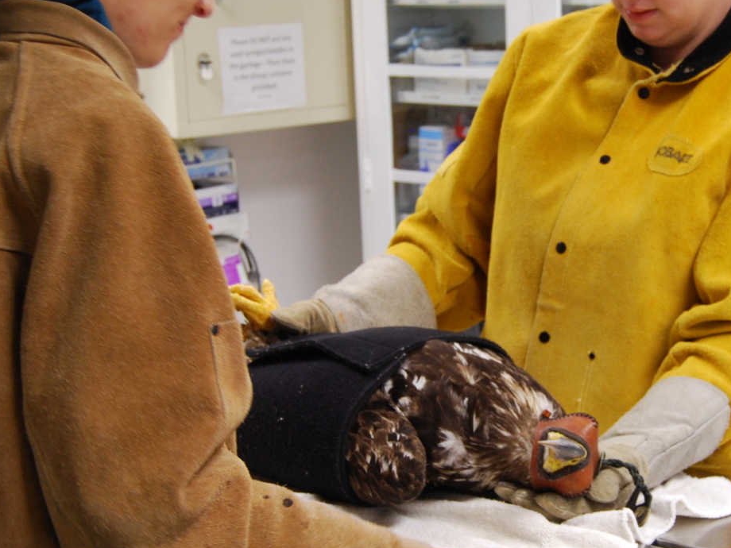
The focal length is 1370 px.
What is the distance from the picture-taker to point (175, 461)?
106cm

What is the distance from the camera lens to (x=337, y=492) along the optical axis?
1489mm

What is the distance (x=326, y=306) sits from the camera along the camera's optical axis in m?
1.83

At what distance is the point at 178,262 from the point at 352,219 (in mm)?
3634

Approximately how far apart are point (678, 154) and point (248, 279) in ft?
8.40

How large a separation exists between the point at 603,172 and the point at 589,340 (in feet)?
0.73

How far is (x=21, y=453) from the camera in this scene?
43.4 inches

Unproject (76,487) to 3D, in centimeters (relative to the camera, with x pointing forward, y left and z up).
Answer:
(105, 22, -16)

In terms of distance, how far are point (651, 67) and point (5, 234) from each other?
3.38 feet

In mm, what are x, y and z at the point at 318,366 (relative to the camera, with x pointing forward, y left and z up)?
(1507, 51, -102)

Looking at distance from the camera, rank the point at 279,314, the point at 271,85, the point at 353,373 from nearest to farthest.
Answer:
the point at 353,373, the point at 279,314, the point at 271,85

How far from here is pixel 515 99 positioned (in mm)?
1954

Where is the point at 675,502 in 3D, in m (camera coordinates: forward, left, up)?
(1.58, -0.37, -0.27)

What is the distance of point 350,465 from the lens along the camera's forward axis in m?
1.46

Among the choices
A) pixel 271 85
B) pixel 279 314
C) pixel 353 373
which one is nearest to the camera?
pixel 353 373

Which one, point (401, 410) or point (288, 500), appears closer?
point (288, 500)

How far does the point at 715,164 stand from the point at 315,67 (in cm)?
254

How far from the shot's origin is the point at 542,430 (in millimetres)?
1493

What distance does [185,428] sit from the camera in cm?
107

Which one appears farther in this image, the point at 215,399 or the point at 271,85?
the point at 271,85

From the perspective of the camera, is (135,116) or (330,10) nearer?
(135,116)

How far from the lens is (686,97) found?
5.82 ft

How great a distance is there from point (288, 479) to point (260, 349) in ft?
0.56
